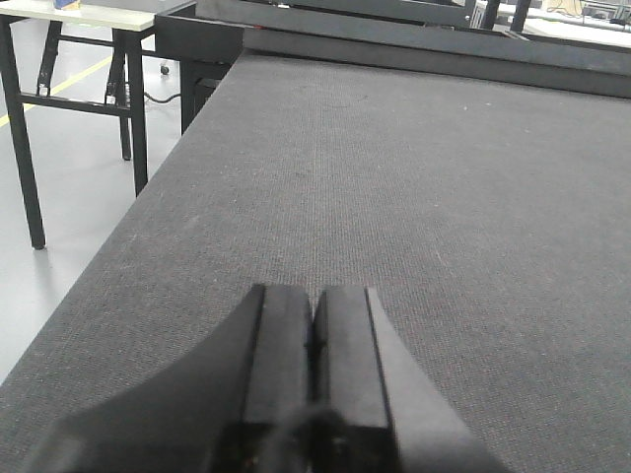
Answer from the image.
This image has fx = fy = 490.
1. From where this photo was taken, how far away is the spot at pixel column 599, row 182? Give it in centimetres.
55.3 cm
2. Say the depth of the spot at pixel column 229, row 323. Give it in centimetres.
9.8 cm
3. Give me the depth of the spot at pixel column 311, row 236. Give it in centimetres.
38.2 cm
4. As seen in the photo, which lies farther from the camera: the spot at pixel column 540, row 77 or the spot at pixel column 215, row 438?
the spot at pixel column 540, row 77
5. Compute the depth of the spot at pixel column 619, row 305 in camera coordinates. Give it in centimetres.
33.6 cm
6. How far is the spot at pixel column 163, row 259 from me, looking through this camera? Give it in centimetres.
33.8 cm
7. how far apart the spot at pixel column 311, row 236 and the spot at pixel column 215, row 438
Give it in centimetres.
32.2 cm
